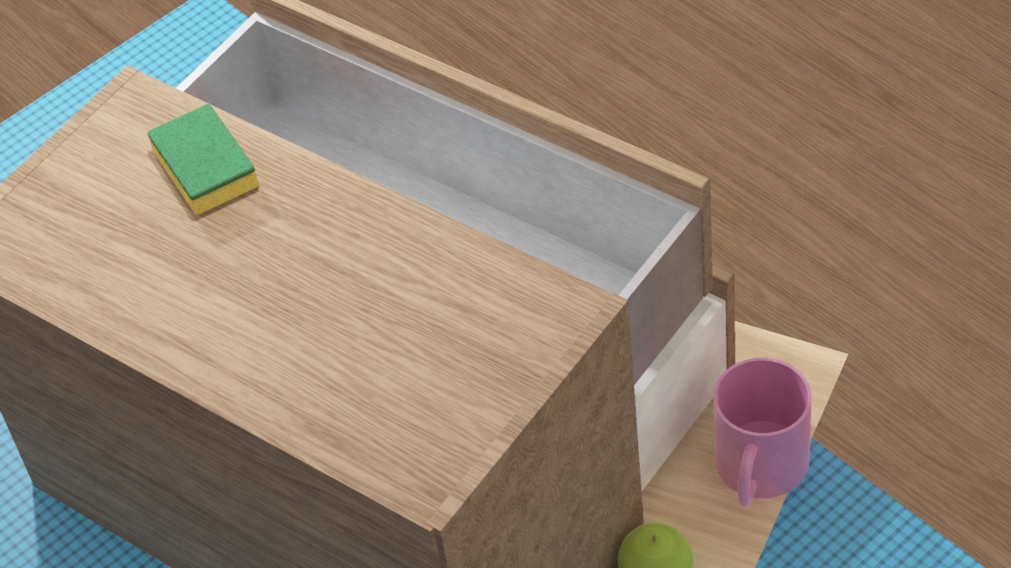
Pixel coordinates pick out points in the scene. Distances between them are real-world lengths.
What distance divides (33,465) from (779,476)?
65.4 centimetres

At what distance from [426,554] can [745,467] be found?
1.224 ft

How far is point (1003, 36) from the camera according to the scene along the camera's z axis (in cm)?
306.6

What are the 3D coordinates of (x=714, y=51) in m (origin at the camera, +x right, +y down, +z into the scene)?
(0.298, -0.332, 3.097)

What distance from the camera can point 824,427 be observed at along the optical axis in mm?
2664

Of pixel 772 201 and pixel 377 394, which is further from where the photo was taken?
pixel 772 201

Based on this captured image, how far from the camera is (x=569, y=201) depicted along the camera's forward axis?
1.82 meters

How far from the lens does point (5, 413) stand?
186.5 cm

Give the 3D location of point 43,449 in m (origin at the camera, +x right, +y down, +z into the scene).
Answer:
(-0.398, 0.143, 1.870)

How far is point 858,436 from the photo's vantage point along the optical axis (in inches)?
104.38

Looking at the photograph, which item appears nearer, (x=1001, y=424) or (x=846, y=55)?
(x=1001, y=424)

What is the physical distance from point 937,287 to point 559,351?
1299 mm

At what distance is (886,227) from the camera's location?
2.86 metres

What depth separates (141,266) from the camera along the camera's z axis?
5.534 feet

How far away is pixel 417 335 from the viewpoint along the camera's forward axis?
1618 millimetres

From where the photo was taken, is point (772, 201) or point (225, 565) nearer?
point (225, 565)

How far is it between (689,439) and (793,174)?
1.07m
